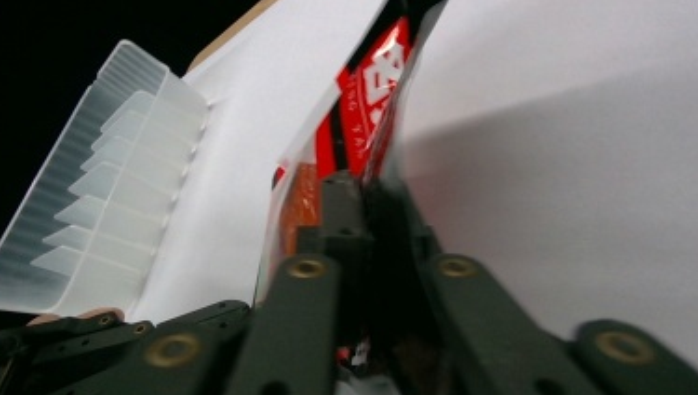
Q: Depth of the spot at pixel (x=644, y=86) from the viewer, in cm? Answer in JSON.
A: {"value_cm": 11.0}
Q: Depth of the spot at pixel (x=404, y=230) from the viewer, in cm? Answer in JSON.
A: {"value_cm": 8.4}
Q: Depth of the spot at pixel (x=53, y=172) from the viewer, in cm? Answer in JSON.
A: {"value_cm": 38.8}
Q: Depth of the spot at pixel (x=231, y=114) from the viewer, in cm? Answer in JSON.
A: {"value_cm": 33.9}
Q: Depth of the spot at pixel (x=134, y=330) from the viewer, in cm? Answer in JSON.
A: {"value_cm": 17.5}
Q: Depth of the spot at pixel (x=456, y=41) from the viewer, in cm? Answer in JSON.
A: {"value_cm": 17.5}
